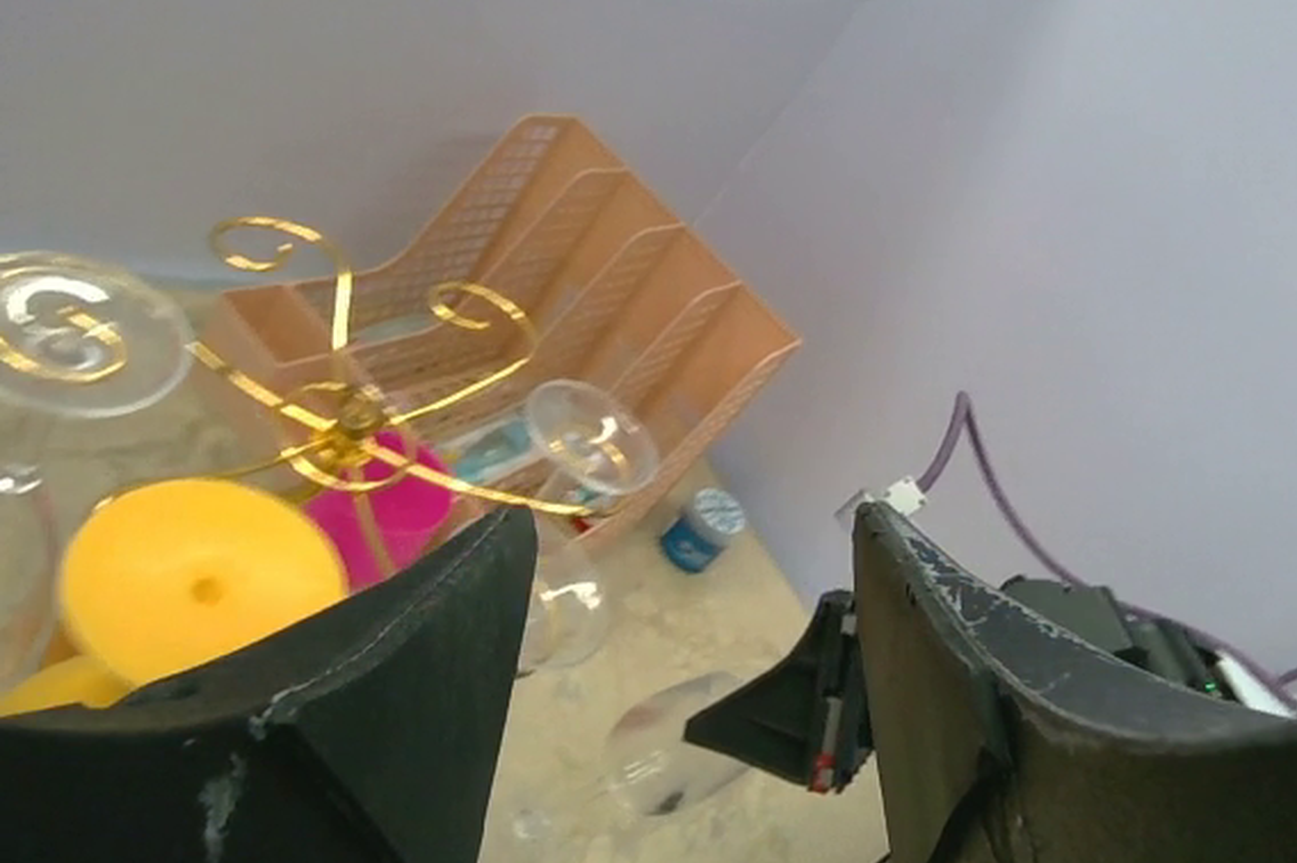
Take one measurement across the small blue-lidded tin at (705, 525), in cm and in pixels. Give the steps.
True size ≈ 9.3 cm
Edges: (670, 561), (733, 498)
Apparent size = sqrt((733 - 670)^2 + (561 - 498)^2) = 89 px
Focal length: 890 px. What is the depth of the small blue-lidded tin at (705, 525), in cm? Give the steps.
Depth = focal length * true size / apparent size = 890 * 9.3 / 89 = 93.0 cm
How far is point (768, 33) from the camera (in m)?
0.992
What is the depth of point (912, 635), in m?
0.099
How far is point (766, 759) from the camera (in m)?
0.487
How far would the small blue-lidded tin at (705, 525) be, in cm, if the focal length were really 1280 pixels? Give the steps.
Depth = focal length * true size / apparent size = 1280 * 9.3 / 89 = 133.8 cm
